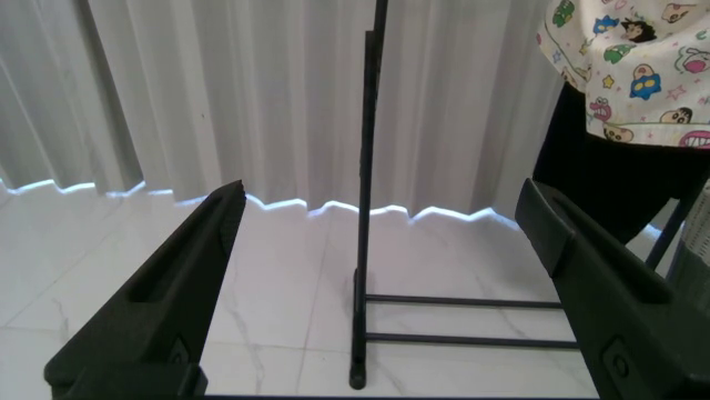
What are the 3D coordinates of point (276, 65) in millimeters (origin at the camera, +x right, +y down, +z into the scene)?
(-266, -490, 1283)

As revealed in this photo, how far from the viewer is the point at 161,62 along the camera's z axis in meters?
1.285

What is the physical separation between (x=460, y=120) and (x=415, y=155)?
212mm

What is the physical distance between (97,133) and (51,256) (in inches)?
20.14

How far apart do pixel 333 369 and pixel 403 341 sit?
7.84 inches

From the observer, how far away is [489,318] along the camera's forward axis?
1035mm

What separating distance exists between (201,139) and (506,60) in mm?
1174

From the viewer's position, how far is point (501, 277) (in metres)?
1.194

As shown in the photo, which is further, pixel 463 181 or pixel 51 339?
pixel 463 181

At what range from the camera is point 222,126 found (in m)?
1.388

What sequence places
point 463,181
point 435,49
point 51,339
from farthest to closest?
point 463,181, point 435,49, point 51,339

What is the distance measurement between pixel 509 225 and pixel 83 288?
4.947 feet

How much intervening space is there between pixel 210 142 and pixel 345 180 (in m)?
0.559

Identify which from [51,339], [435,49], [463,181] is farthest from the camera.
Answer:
[463,181]

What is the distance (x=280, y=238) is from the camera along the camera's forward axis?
1.325 m

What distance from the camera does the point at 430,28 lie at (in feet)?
3.958

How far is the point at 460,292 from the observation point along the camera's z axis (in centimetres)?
112.6

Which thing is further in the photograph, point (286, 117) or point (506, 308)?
point (286, 117)

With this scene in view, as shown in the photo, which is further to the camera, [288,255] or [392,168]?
[392,168]

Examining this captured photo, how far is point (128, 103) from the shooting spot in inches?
54.26

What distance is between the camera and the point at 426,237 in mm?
1369

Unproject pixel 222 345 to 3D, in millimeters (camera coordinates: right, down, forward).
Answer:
(-332, 368, 924)

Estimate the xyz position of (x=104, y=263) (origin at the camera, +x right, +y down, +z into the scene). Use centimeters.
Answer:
(-80.5, 20.2, 116.6)
